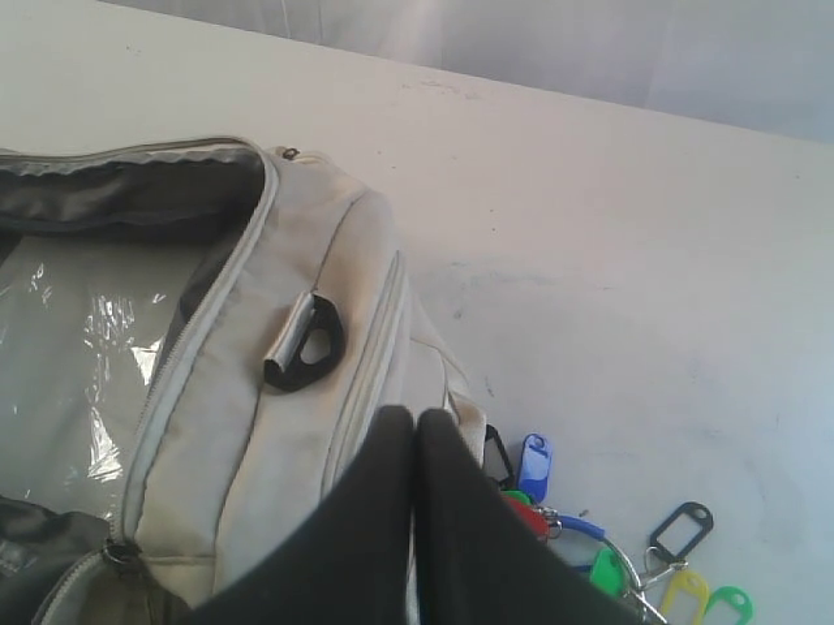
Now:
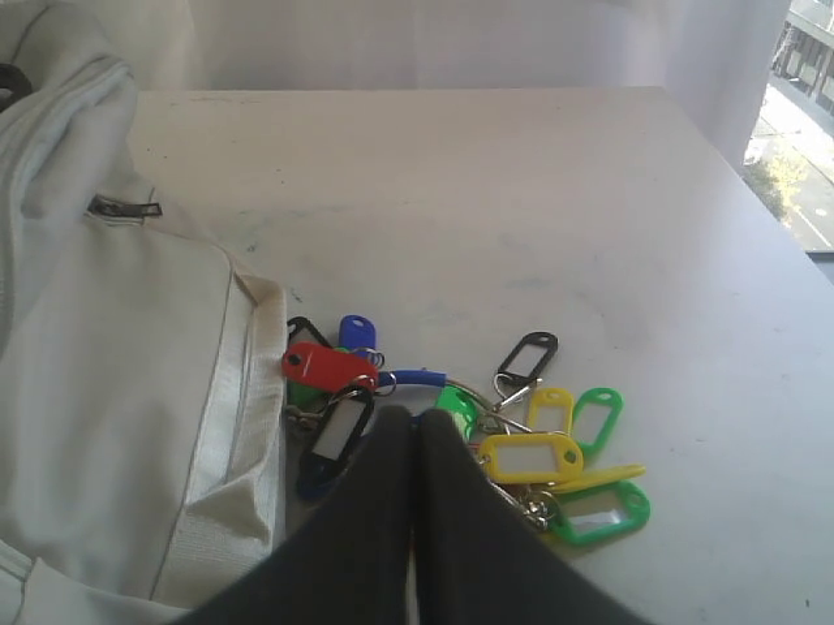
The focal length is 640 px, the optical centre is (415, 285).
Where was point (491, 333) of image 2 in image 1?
[654, 489]
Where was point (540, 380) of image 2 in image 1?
[686, 564]
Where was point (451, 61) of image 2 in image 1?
[696, 76]
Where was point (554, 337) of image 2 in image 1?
[711, 516]
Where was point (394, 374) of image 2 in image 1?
[561, 521]
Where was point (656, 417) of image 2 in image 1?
out of view
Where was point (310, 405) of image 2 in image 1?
hidden
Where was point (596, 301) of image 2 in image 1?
[763, 479]
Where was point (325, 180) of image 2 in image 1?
[533, 236]
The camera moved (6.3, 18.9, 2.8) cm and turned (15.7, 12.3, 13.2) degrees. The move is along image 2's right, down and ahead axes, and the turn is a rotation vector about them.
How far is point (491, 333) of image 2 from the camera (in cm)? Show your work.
In image 1: (654, 489)
Lens distortion: small
With the camera's turn undone = (654, 489) rotated by (-15.7, -12.3, -13.2) degrees = (589, 632)
Shift in y = 632 − 333 = 299 px
Pixels from centre = 632 − 285 = 347 px
Depth = (focal length × move down − pixels from centre × move ahead) / shift = (640 × 18.9 − 347 × 2.8) / 299 = (12096 − 971.6) / 299 = 11124.4 / 299 = 37.2 cm
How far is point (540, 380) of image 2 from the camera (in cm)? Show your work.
In image 1: (686, 564)
Lens distortion: small
With the camera's turn undone = (686, 564) rotated by (-15.7, -12.3, -13.2) degrees = (644, 706)
Shift in y = 706 − 380 = 326 px
Pixels from centre = 706 − 285 = 421 px
Depth = (focal length × move down − pixels from centre × move ahead) / shift = (640 × 18.9 − 421 × 2.8) / 326 = (12096 − 1178.8) / 326 = 10917.2 / 326 = 33.5 cm
